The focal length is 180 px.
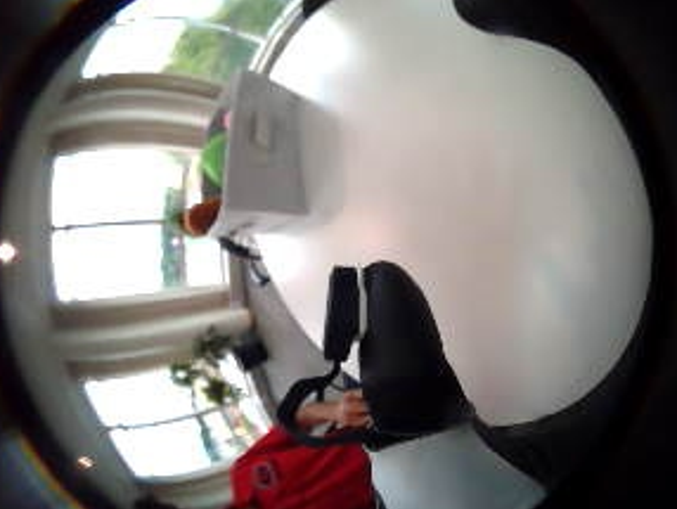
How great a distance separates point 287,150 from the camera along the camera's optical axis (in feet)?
0.944

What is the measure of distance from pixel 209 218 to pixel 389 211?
330mm

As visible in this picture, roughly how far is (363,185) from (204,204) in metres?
0.312

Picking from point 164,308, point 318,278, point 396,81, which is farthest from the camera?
point 164,308

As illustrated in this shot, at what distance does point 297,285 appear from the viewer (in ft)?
1.170

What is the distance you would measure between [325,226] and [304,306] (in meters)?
0.164

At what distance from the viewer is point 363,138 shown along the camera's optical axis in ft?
0.758

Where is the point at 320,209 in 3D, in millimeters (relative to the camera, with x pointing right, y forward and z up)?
(-28, 295, 74)

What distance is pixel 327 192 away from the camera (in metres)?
0.283

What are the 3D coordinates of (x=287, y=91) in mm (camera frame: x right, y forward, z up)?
(-93, 286, 348)

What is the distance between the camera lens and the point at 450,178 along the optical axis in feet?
0.573

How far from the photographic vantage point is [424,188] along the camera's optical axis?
194mm

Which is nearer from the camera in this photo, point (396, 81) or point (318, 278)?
point (396, 81)

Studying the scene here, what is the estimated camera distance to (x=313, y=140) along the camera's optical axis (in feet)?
0.943

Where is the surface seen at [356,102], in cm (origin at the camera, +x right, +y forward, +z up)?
(3.8, 22.5, 22.8)

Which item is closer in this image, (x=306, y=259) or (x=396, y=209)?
(x=396, y=209)

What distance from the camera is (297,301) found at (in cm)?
36.3

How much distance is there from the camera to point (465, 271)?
7.00 inches

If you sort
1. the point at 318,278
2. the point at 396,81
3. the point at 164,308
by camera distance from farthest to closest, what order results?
the point at 164,308 > the point at 318,278 > the point at 396,81

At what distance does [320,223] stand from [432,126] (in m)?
0.212

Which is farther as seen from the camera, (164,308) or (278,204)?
(164,308)

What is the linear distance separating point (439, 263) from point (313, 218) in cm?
20.3

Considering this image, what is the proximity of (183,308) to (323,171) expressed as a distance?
230.1 cm
